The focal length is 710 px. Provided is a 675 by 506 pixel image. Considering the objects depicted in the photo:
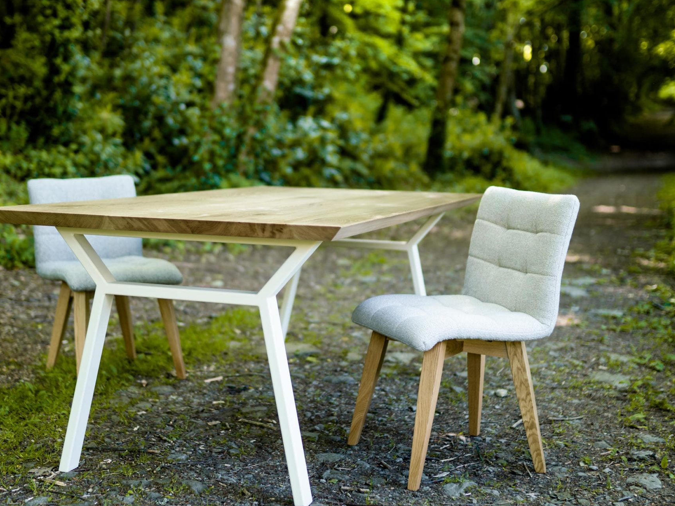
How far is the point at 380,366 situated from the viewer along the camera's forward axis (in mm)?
2907

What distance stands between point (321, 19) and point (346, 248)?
8618mm

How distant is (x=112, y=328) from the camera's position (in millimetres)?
4596

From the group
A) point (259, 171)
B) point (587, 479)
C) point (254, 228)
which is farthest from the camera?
point (259, 171)

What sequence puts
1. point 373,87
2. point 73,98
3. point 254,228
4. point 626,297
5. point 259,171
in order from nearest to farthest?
point 254,228 → point 626,297 → point 73,98 → point 259,171 → point 373,87

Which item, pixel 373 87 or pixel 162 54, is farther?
pixel 373 87

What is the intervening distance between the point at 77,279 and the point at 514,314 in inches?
78.7

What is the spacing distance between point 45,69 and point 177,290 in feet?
18.2

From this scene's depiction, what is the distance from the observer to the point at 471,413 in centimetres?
315

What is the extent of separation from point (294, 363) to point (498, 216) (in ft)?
5.18

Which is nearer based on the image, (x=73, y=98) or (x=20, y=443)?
(x=20, y=443)

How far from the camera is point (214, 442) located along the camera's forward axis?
116 inches

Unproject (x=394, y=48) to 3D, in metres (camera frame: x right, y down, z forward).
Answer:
(1.08, -3.86, 13.36)

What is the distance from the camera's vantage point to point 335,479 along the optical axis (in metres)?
2.66

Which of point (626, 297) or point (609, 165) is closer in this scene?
point (626, 297)

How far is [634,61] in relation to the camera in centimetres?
2572

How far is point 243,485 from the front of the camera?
2.57 m

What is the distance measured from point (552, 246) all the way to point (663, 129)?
95.6 feet

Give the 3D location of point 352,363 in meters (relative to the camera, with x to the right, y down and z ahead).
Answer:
(0.09, 0.64, 4.11)

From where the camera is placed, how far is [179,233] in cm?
235

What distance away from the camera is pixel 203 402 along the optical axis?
342 cm

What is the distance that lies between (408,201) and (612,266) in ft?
13.1

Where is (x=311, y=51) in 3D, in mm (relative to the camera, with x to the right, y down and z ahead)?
(-378, -2971, 10403)
